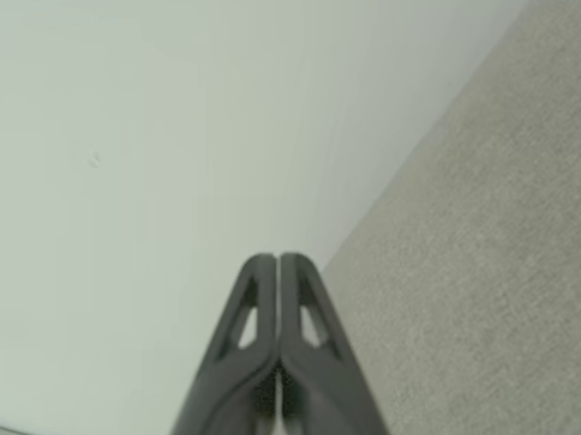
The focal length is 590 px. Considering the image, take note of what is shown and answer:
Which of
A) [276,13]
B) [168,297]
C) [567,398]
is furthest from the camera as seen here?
[168,297]

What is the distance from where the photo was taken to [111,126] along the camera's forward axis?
0.680 meters

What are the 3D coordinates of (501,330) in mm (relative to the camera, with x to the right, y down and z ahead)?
(94, 50, 264)

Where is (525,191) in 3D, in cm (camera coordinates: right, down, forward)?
(11.5, -1.3, 29.1)

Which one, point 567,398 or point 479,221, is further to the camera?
point 479,221

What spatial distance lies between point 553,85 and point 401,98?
34.2cm

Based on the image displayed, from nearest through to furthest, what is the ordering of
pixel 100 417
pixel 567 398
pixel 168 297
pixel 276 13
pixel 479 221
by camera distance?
pixel 567 398 → pixel 479 221 → pixel 276 13 → pixel 168 297 → pixel 100 417

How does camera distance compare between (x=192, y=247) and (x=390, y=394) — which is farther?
(x=192, y=247)

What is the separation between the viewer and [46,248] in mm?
792

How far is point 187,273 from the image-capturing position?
2.638ft

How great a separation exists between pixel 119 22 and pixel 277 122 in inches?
7.83

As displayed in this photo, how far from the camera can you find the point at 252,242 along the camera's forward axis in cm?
76.2

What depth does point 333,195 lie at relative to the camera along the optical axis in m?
0.720

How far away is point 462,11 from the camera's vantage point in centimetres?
58.8

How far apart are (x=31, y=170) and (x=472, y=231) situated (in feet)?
1.926

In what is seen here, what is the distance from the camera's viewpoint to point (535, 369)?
235 millimetres

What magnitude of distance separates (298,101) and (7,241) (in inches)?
17.73

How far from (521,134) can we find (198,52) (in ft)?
1.315

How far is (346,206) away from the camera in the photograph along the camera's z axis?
0.727 meters

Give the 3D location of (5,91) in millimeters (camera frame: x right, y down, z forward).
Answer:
(-328, -146, 664)

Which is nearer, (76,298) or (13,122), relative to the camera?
(13,122)

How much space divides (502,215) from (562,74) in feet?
0.262

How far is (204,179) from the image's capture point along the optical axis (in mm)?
714
